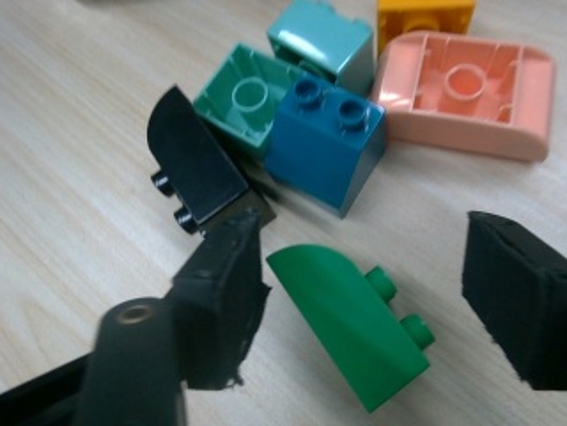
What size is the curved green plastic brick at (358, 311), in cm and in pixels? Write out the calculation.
Real size ≈ 4.2 cm
Endpoints: (313, 245), (407, 383)
Size in the image = √((407 - 313)² + (383 - 245)²) = 167 px
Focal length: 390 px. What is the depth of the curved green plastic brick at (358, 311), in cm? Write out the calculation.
Depth = focal length × real size / size in the image = 390 × 4.2 / 167 = 9.8 cm
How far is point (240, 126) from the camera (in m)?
0.144
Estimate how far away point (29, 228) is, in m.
0.155
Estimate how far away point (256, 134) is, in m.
0.144
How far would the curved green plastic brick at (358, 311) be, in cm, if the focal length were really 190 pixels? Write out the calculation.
Depth = focal length × real size / size in the image = 190 × 4.2 / 167 = 4.8 cm
